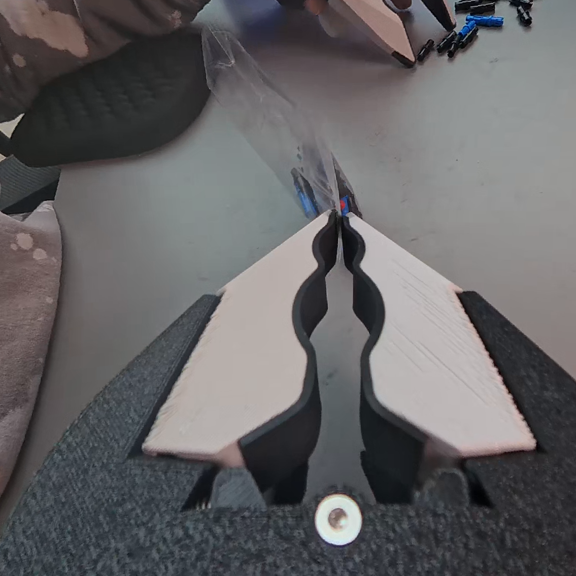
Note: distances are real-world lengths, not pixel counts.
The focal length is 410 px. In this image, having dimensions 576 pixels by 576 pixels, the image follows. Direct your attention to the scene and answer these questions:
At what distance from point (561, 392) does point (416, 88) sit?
0.224 meters

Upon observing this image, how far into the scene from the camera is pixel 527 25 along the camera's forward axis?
0.224 m

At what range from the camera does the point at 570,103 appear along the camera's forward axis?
0.623ft

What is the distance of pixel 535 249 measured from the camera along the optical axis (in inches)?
6.54

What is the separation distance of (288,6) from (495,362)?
369 mm

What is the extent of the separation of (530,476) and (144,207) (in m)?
0.270

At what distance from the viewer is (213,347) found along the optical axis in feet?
0.280

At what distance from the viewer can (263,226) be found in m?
0.235

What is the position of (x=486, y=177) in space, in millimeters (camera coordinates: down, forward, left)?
(-57, 191, -101)

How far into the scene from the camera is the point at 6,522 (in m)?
0.213

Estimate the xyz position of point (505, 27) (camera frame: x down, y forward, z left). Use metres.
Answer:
(-0.167, 0.231, -0.139)

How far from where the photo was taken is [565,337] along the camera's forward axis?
0.485 feet

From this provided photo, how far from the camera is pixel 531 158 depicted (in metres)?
0.186

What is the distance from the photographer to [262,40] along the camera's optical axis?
0.328m

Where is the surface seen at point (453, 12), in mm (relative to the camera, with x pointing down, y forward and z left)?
(-192, 255, -115)
